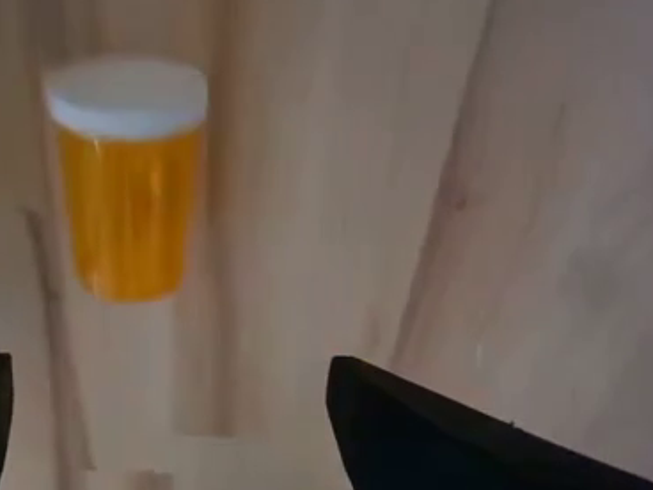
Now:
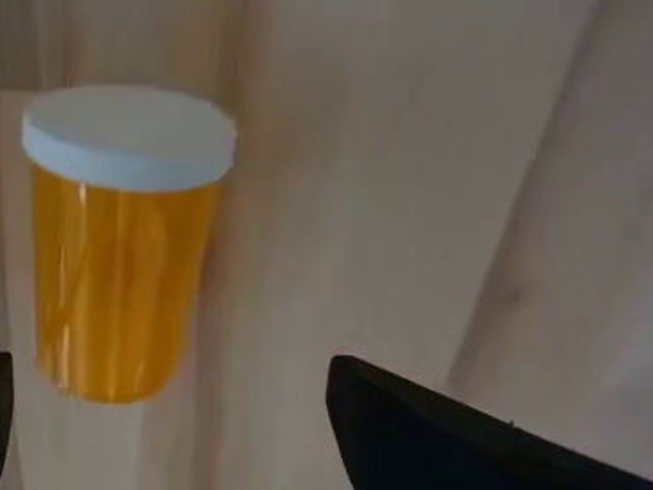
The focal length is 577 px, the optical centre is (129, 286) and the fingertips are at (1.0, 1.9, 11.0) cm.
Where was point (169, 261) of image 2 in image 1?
[168, 197]
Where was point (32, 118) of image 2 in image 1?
[54, 90]
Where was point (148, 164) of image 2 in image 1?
[143, 121]
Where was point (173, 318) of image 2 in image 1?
[176, 244]
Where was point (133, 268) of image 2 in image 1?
[141, 206]
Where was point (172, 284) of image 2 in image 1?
[172, 216]
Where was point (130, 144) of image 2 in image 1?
[128, 106]
